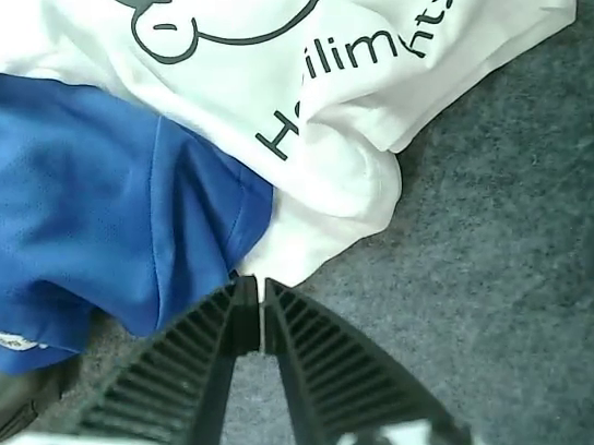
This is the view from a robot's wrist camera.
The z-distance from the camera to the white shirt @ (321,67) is 20.1 centimetres.
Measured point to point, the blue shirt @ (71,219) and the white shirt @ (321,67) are 11.8 centimetres apart.
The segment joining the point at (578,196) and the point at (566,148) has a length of 2.3 centimetres.
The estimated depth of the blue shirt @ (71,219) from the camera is 19.4 centimetres.
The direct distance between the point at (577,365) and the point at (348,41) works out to 18.8 centimetres.
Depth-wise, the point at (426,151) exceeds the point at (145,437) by 15.9 centimetres.
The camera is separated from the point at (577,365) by 24.3 centimetres.
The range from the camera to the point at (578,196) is 23.3 centimetres.
